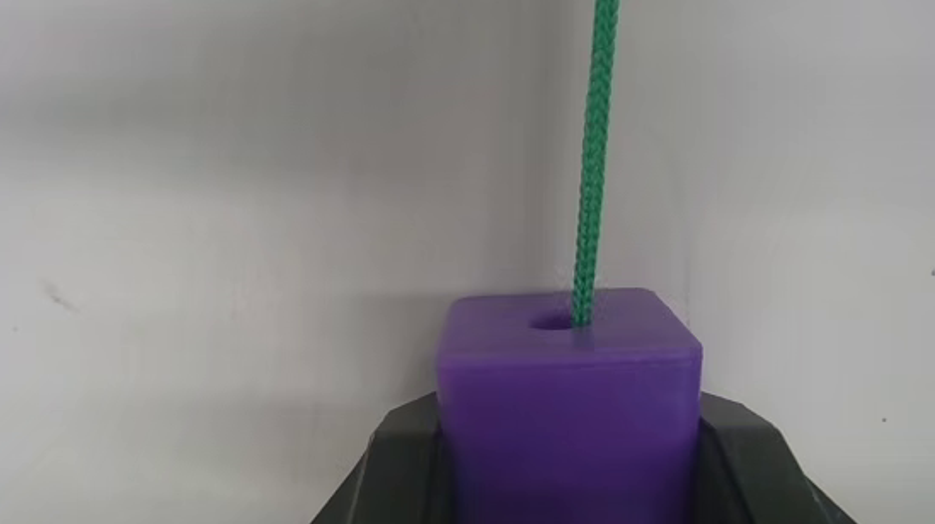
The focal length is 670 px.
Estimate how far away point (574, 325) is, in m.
0.082
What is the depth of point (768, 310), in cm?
10.2
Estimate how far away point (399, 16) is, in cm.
9.1
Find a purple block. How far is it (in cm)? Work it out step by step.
Pixel: (569, 424)
Opposite edges: (446, 437), (695, 430)
Apparent size = √((695 - 446)² + (437 - 430)²) = 249 px
True size ≈ 2.8 cm
Depth = focal length × true size / apparent size = 670 × 2.8 / 249 = 7.5 cm
